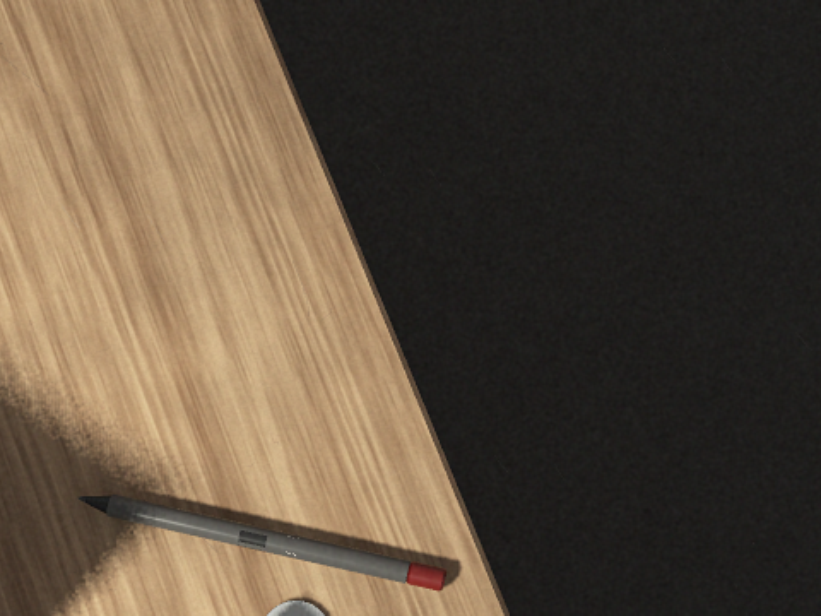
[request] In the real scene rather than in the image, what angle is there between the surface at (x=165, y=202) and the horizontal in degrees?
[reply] 0
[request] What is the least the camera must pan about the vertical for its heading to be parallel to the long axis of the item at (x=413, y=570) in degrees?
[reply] 73
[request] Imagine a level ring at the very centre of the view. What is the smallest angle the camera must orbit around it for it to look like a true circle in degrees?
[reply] 13
